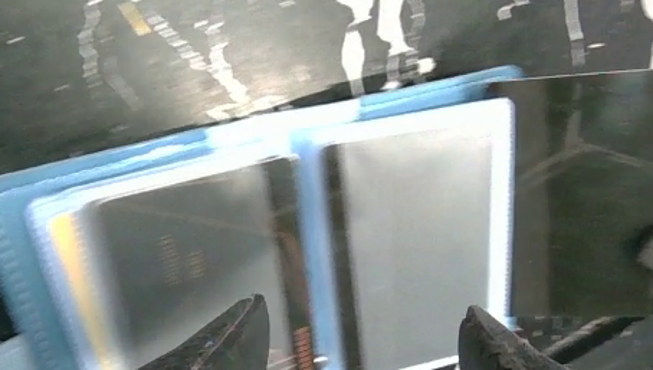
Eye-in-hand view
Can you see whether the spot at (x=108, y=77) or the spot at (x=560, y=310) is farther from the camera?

the spot at (x=560, y=310)

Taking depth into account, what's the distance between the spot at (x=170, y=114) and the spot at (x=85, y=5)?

3.2 centimetres

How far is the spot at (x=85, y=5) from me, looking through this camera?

15.0 centimetres

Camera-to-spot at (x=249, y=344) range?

12.7 centimetres

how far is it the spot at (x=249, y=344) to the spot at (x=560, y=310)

12.6 centimetres

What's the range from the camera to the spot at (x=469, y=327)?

12.5 centimetres

